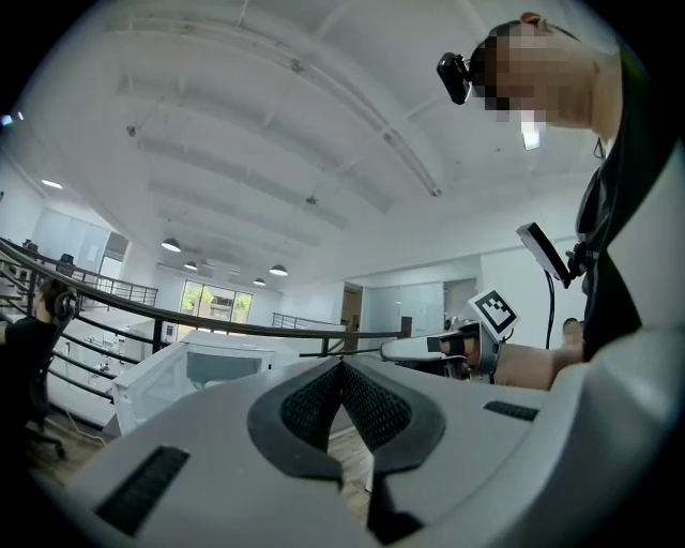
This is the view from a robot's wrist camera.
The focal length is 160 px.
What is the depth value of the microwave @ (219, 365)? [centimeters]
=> 58.5 centimeters.
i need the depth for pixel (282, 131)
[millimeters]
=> 1976 millimeters.
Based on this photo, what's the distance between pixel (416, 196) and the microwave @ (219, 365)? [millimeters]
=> 3836 millimeters.
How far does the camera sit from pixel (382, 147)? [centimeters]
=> 214.0 centimeters.
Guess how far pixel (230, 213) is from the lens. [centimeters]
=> 390.6 centimeters.
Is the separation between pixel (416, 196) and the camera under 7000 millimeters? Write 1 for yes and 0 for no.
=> 1
